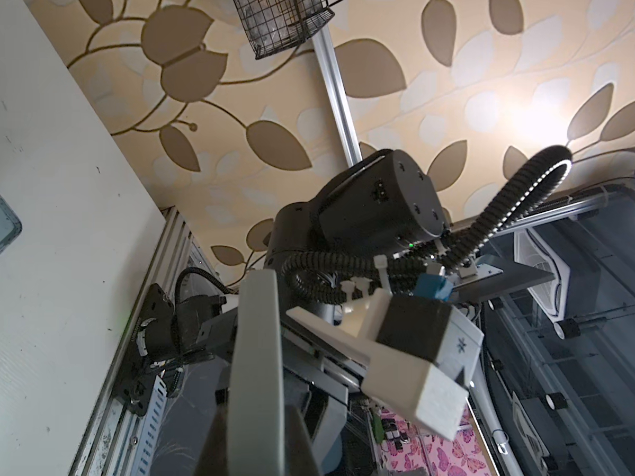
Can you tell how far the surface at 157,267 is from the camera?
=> Maybe 24.6 inches.
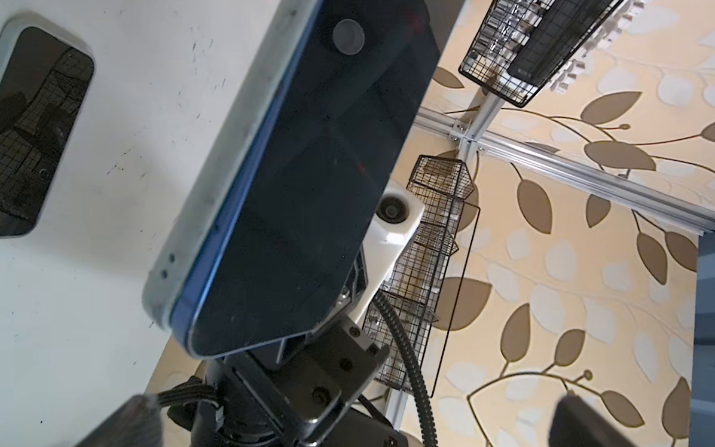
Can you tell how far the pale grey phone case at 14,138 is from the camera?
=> Maybe 11.1 inches.
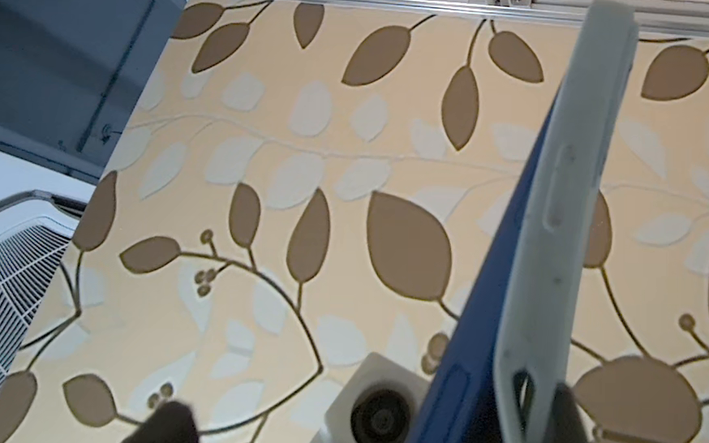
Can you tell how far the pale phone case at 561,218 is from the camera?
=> Maybe 3.5 inches.
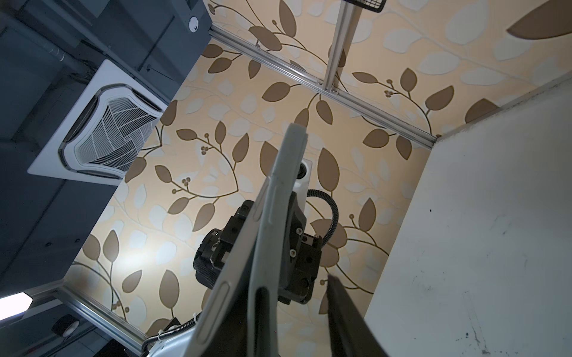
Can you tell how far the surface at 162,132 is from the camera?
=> Maybe 29.1 inches.
